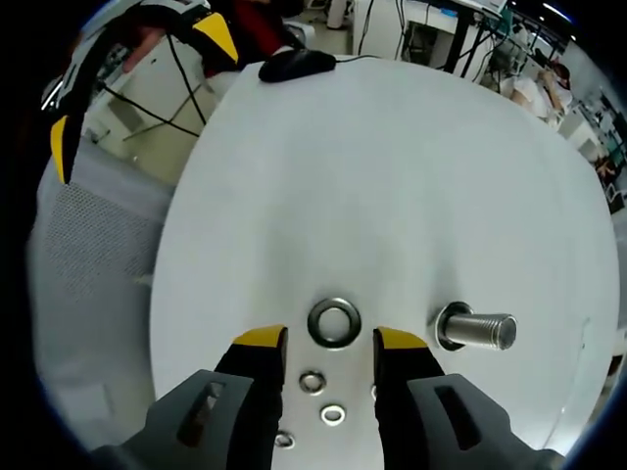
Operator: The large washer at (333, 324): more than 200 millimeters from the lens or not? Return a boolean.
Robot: False
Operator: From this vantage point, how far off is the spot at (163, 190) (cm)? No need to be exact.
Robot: ~18 centimeters
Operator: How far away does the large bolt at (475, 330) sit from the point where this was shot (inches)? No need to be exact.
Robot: ~3 inches
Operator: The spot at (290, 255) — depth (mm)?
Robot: ~146 millimeters
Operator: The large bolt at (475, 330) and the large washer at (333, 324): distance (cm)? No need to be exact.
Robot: ~9 centimeters
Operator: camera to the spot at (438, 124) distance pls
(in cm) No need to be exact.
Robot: ~18 centimeters
